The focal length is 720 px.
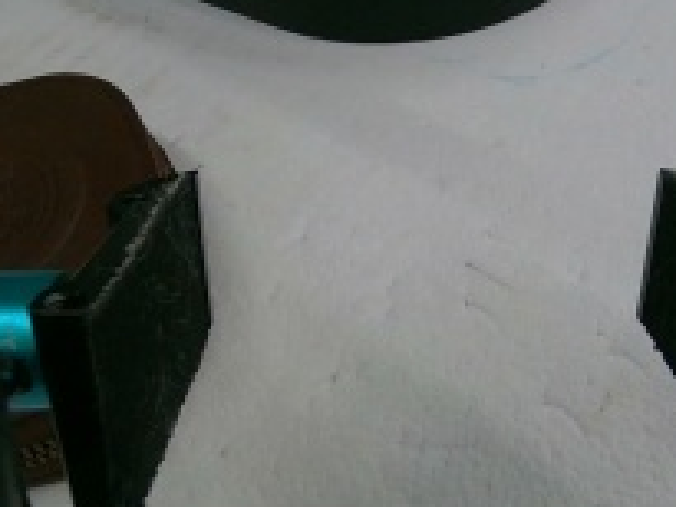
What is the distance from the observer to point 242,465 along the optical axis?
0.483ft

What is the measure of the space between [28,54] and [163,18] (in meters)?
0.048

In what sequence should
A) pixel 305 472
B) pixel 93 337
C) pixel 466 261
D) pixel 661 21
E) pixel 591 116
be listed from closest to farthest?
pixel 93 337 → pixel 305 472 → pixel 466 261 → pixel 591 116 → pixel 661 21

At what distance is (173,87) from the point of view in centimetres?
23.1

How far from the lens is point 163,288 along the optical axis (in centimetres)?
9.5

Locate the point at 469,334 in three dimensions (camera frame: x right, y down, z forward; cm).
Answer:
(3.0, 1.8, 15.9)

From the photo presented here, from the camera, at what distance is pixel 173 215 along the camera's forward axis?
10.2cm

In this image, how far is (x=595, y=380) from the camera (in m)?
0.148

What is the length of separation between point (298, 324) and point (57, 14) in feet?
0.565

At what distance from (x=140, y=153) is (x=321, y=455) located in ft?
0.270

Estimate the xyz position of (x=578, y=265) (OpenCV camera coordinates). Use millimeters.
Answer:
(57, 3, 166)

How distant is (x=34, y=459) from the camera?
137 millimetres

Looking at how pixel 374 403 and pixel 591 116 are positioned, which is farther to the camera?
pixel 591 116

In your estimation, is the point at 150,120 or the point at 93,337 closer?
the point at 93,337

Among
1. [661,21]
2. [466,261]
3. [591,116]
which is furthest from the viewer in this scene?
[661,21]

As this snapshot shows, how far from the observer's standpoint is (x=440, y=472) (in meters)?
0.140

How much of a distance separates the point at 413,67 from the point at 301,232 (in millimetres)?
71

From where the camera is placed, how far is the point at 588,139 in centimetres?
19.1

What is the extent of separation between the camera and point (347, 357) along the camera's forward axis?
16.0cm

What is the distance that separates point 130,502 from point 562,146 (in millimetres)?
150

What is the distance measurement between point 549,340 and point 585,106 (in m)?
0.079

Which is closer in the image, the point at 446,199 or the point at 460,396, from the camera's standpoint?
the point at 460,396

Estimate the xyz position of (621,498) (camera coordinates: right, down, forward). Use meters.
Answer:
(0.053, 0.046, 0.132)
